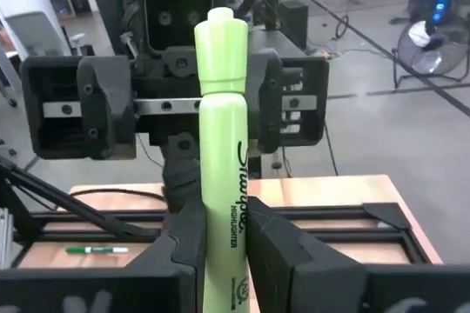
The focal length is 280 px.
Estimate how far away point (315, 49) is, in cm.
365.8
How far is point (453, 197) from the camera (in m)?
1.56
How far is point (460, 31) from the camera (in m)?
2.48
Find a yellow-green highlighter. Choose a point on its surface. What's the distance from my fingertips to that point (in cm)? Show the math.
Where the fingertips would meet: pixel (224, 205), depth ≈ 10.9 cm
Yellow-green highlighter: pixel (220, 156), depth ≈ 8.9 cm
Ahead = object depth - fingertip depth = 8.9 - 10.9 = -2.0 cm
Right of the fingertips ≈ -0.3 cm
Down from the fingertips ≈ -1.9 cm
Straight-line distance = √(ahead² + right² + down²) = √((-2.0)² + (-0.3)² + (-1.9)²) = 2.8 cm
